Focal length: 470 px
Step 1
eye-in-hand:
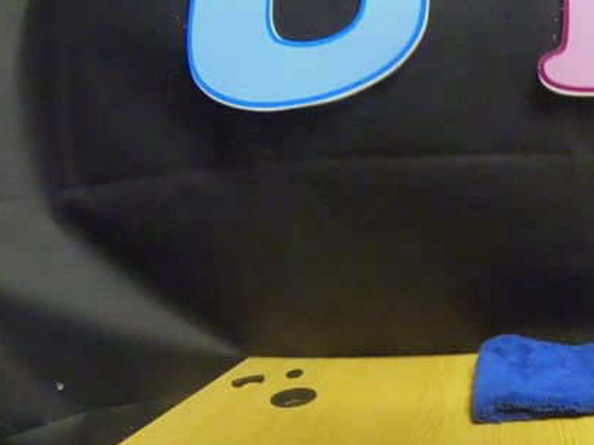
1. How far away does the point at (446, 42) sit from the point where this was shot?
41.1 cm
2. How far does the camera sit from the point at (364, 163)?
47.0 cm
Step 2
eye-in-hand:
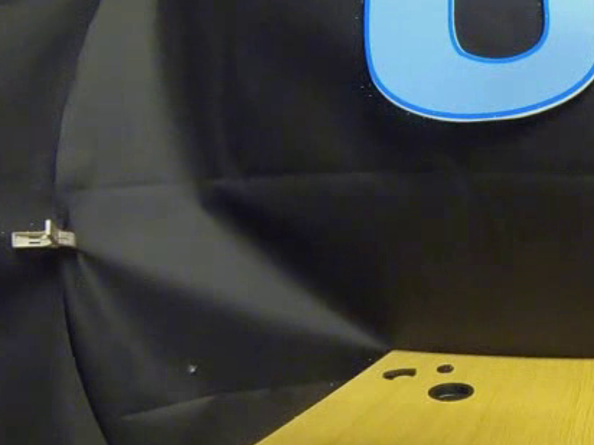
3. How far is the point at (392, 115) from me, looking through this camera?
51.2 cm
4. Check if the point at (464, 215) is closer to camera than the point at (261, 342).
yes
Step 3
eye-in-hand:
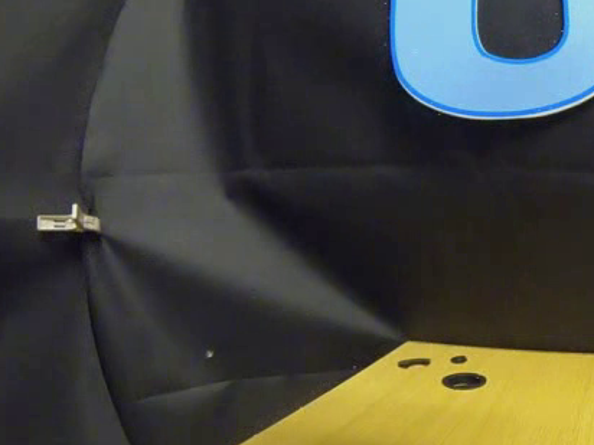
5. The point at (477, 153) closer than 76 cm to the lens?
yes
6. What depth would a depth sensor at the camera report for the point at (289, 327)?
70.7 cm
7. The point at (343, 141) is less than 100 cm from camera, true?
yes
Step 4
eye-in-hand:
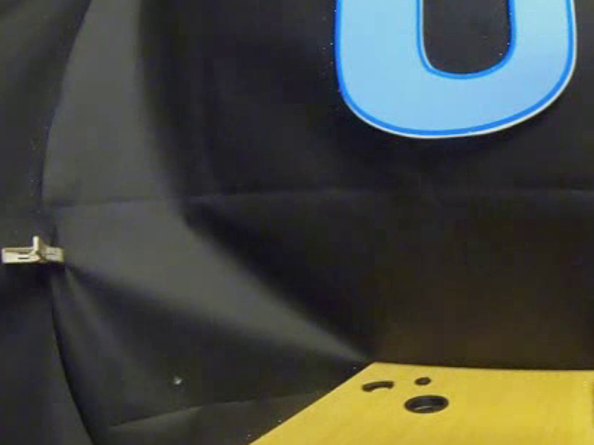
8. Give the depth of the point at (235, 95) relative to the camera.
62.4 cm
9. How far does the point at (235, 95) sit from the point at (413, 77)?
26.1 cm
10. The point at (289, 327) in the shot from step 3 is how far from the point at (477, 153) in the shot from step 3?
41.5 cm
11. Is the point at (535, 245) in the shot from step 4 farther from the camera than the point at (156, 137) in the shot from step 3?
no
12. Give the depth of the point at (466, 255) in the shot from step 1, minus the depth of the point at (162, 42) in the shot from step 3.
-20.2 cm
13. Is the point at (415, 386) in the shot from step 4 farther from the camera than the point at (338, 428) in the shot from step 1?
yes
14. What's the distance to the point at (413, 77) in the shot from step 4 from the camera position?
47.6 cm
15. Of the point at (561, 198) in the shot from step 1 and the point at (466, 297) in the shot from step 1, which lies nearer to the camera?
the point at (561, 198) in the shot from step 1
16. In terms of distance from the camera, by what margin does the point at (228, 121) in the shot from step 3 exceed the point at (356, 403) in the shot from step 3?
21.2 cm
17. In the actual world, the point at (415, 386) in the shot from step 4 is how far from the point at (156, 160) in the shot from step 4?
53.1 cm
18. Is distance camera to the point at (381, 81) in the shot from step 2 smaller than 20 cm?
no
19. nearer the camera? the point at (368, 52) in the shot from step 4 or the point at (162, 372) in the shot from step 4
the point at (368, 52) in the shot from step 4
